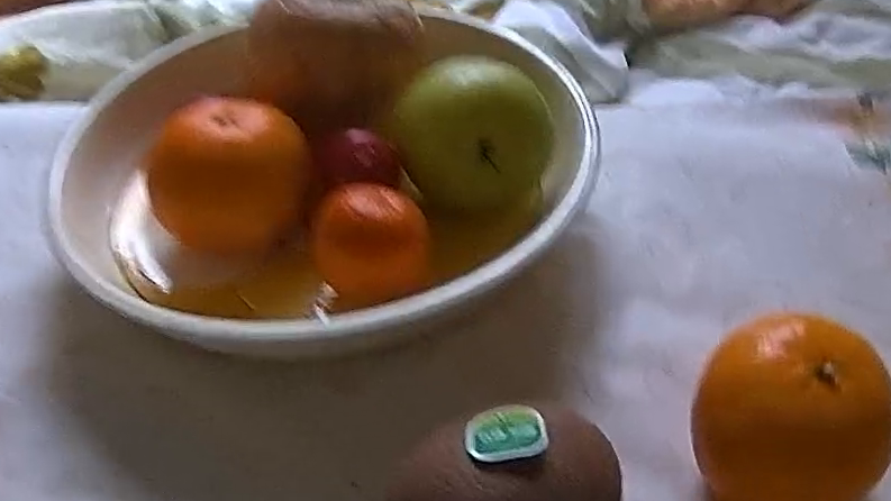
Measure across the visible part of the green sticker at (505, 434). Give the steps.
Actual size ≈ 1.9 cm
Endpoints: (465, 440), (547, 428)
Apparent size = √((547 - 465)² + (440 - 428)²) = 83 px
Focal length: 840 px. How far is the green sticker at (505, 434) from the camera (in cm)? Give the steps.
Depth = focal length · actual size / apparent size = 840 · 1.9 / 83 = 19.2 cm
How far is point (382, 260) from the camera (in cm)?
24.6
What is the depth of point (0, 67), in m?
0.687
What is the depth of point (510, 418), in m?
0.192
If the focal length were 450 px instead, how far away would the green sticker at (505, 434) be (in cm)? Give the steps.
Depth = focal length · actual size / apparent size = 450 · 1.9 / 83 = 10.3 cm
